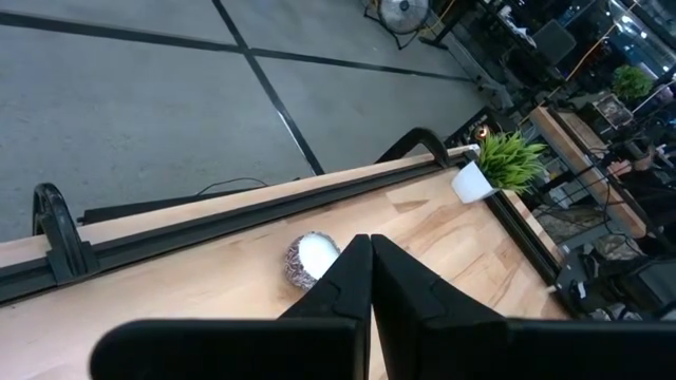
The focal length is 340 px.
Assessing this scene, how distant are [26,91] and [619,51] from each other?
4361mm

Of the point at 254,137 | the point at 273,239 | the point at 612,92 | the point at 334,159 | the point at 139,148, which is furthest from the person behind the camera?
the point at 612,92

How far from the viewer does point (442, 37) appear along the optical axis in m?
4.32

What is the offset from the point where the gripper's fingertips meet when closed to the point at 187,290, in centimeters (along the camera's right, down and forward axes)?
(-14.3, 6.6, 18.7)

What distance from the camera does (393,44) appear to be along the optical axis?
3644 mm

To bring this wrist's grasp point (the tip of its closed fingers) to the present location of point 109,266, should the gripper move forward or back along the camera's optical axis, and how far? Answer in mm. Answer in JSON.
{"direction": "forward", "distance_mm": 151}

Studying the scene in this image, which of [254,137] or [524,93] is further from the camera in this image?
[524,93]

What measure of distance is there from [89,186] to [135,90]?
1.753 feet

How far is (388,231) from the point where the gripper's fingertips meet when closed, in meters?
0.40

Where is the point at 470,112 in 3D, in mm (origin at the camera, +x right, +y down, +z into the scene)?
(1477, -914, 3861)

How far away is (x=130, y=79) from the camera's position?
1.48 metres

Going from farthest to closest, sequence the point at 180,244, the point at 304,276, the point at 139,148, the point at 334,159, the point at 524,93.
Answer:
1. the point at 524,93
2. the point at 334,159
3. the point at 139,148
4. the point at 304,276
5. the point at 180,244

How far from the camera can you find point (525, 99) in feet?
12.55

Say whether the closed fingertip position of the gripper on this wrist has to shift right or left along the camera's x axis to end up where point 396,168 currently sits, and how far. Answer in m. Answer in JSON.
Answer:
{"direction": "right", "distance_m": 0.086}

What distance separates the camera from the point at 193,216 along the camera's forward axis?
333 millimetres

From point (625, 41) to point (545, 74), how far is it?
667mm

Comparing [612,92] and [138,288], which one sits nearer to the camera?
[138,288]

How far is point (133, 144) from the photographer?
1.31 metres

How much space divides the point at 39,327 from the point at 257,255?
0.17 m

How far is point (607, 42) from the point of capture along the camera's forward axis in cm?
325.0

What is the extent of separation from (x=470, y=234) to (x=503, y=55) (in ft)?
14.19

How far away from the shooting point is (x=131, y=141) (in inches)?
51.45

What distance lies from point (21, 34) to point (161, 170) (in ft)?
2.50

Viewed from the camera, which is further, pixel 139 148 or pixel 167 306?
pixel 139 148

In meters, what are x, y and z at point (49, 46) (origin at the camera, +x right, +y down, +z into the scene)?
(-1.162, -0.584, 1.352)

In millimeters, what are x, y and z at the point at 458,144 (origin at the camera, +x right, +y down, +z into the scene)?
(927, -382, 2665)

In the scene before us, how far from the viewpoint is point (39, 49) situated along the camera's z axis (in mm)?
1323
